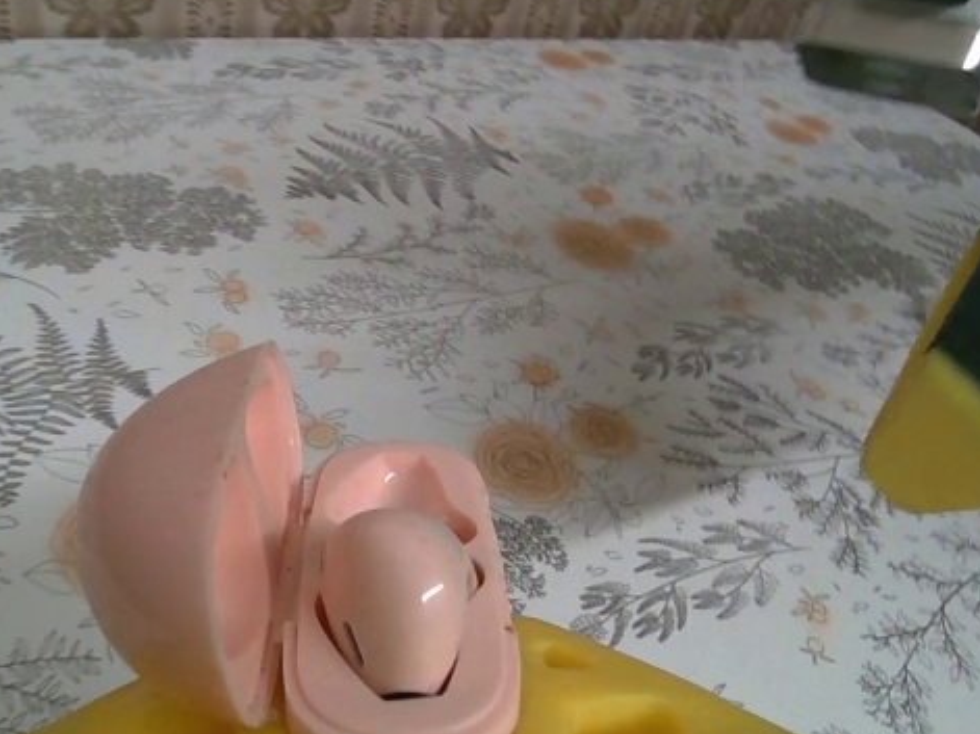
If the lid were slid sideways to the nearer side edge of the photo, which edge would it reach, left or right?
left
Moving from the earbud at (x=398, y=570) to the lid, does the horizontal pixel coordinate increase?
no
